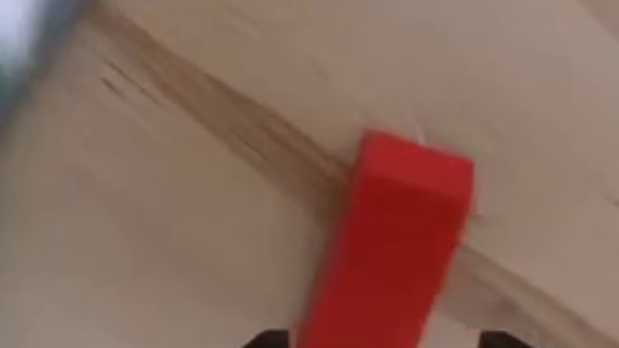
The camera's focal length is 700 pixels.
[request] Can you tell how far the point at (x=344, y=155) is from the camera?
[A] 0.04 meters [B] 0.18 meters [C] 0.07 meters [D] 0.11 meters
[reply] [D]
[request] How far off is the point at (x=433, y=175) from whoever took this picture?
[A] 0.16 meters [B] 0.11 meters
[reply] [B]
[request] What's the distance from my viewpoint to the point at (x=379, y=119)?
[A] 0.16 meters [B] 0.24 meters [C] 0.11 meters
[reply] [C]
